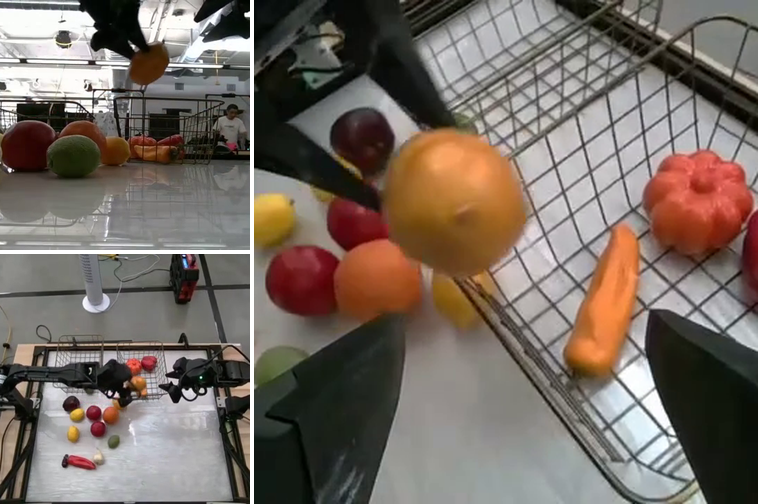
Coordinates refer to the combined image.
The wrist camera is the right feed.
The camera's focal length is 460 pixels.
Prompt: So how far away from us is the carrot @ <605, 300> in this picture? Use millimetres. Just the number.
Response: 343

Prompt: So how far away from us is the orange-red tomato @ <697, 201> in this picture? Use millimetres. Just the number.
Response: 348

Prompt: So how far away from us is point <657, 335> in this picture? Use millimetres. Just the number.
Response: 103

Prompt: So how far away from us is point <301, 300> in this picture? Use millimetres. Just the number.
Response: 400

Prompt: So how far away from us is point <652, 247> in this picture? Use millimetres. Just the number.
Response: 400

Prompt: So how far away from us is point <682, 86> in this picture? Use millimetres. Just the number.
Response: 487

